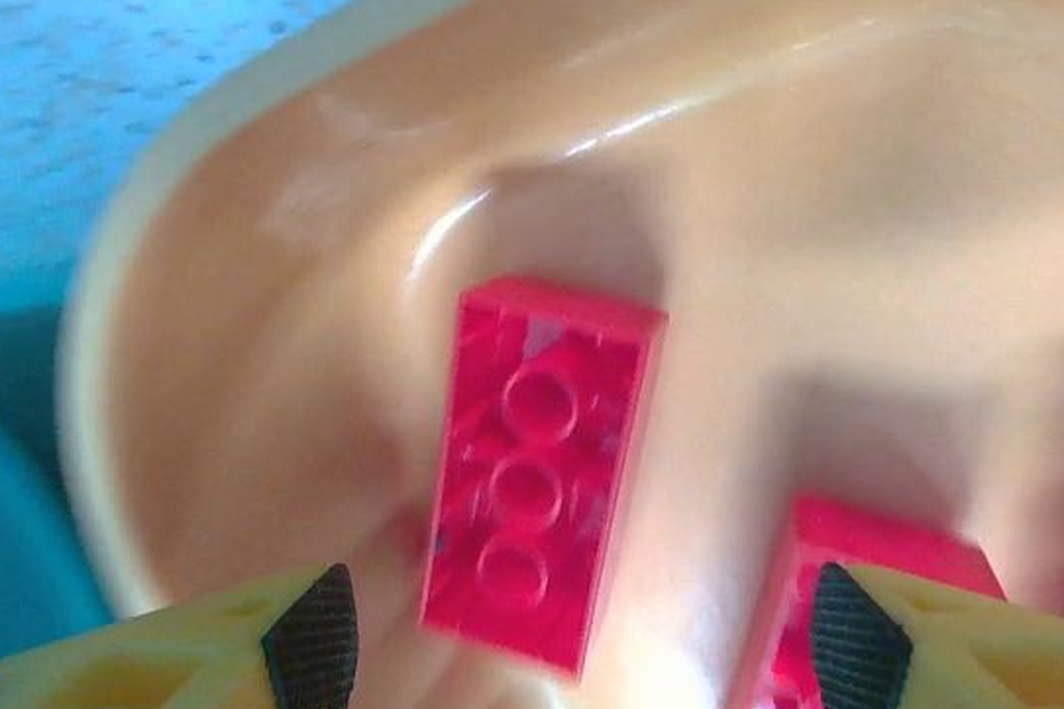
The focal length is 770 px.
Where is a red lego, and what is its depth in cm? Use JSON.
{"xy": [536, 468], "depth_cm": 12.6}
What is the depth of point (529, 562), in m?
0.132
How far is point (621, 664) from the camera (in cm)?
15.9
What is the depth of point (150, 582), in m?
0.099
